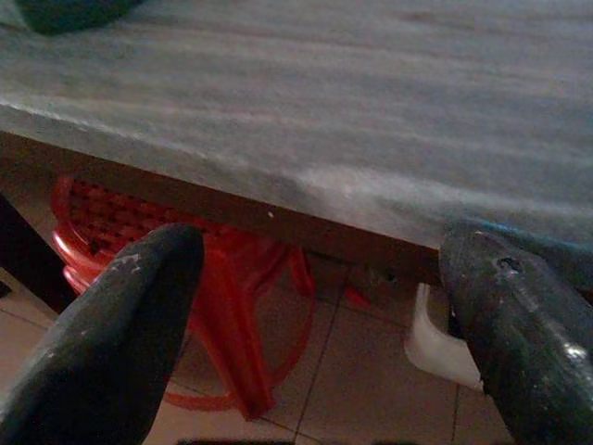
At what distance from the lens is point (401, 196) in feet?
0.346

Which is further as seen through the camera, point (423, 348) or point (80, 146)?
point (423, 348)

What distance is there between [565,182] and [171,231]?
0.354ft

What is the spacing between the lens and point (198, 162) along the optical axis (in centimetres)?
12.1

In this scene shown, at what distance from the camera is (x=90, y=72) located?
146 mm

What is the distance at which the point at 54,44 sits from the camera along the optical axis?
16.0 centimetres

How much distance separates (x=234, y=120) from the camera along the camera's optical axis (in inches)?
4.96

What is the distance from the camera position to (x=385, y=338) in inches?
31.71

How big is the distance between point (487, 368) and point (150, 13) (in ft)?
0.642

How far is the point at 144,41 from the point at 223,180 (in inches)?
3.36

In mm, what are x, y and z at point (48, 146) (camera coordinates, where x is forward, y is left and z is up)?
(147, 96, 30)

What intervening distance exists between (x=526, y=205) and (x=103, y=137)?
13.4 centimetres

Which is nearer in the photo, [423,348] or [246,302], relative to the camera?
[246,302]

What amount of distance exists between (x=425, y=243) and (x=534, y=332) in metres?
0.051

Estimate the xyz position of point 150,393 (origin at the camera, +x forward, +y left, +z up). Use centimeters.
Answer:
(6.9, 2.7, -3.2)

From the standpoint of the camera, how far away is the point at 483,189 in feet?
0.344

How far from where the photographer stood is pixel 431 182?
0.351 ft

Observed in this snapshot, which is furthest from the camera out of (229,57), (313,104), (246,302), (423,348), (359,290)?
(359,290)

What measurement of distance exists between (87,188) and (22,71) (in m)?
0.326

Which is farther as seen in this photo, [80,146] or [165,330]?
[80,146]

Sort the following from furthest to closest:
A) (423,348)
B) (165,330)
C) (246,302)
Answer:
1. (423,348)
2. (246,302)
3. (165,330)

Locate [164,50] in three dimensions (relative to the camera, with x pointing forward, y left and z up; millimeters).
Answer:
(156, 55, 71)

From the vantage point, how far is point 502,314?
0.070m
